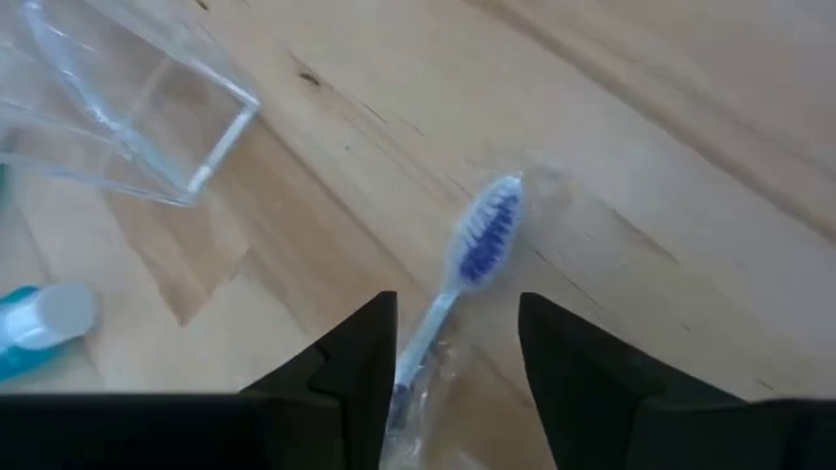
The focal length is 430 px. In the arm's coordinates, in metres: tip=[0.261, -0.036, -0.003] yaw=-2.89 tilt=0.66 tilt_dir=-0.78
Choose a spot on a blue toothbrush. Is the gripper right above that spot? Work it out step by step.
Blue toothbrush: at (481, 243)
Going straight down, the gripper lands at: (471, 310)
Gap right in the image ≈ 0.005 m
Gap up in the image ≈ 0.018 m
Image right, in the arm's axes = (cos(yaw), sin(yaw)) = (cos(-2.89), sin(-2.89)) = (-0.969, -0.249)
Image up, in the arm's axes = (-sin(yaw), cos(yaw)) = (0.249, -0.969)
Move = gap right × image right + gap up × image up = 0.005 × (-0.969, -0.249) + 0.018 × (0.249, -0.969) = (0.000, -0.019) m
Goal = tip + move = (0.261, -0.036) + (0.000, -0.019) = (0.261, -0.055) m
Length of the move = √(0.000² + (-0.019)²) = 0.019 m
Lined up (within 0.02 m)? 0.019 < 0.02, so yes
